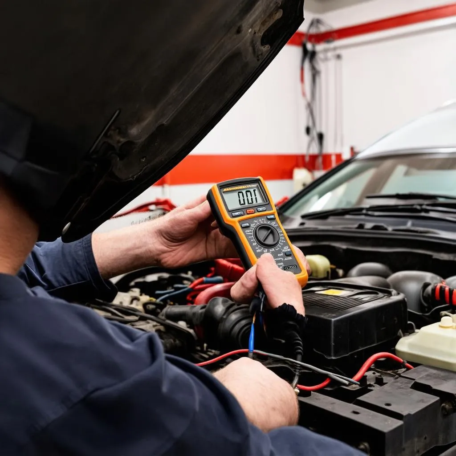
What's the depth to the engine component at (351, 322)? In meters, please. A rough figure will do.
1.6 metres

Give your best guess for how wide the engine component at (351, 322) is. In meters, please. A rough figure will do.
0.2 metres

